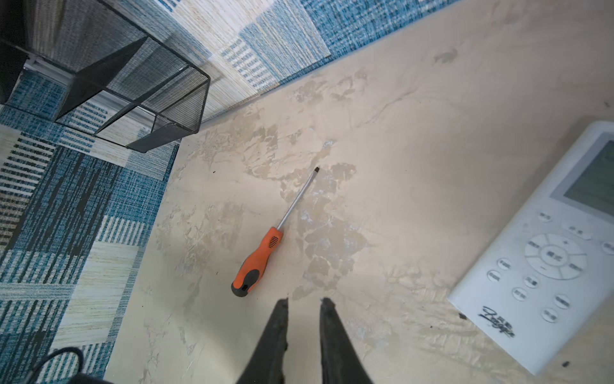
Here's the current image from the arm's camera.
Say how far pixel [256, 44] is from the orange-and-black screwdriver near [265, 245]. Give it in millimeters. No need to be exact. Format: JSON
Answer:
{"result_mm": 337}
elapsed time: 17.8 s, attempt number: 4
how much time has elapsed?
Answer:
17.8 seconds have elapsed.
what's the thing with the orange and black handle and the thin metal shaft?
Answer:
it's a screwdriver.
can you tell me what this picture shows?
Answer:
a screwdriver with an orange and black handle lies on a worn beige surface, with a white device with a screen and buttons on the right, a black mesh organizer at the top left, and blue and white patterned fabric around the edges.
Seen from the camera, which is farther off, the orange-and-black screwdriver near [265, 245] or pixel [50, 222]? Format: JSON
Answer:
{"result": "pixel [50, 222]"}
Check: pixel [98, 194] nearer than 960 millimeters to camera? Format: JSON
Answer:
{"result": true}
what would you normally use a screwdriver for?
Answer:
it's used for tightening or loosening screws.
